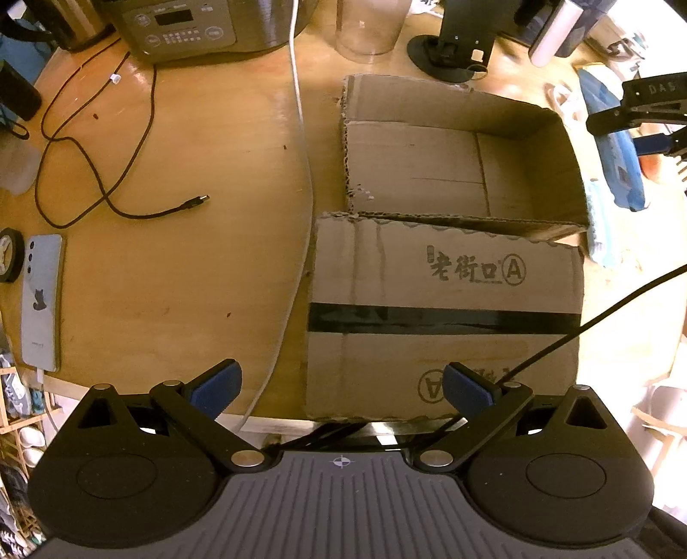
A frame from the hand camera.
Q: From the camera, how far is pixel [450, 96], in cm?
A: 24.5 cm
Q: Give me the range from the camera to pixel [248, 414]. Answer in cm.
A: 27.0 cm
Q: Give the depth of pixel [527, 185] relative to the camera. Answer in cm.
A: 30.4 cm
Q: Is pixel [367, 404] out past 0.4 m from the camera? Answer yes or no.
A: no
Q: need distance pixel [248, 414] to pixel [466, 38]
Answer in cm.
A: 44.4 cm
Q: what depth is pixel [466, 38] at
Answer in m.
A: 0.243 m
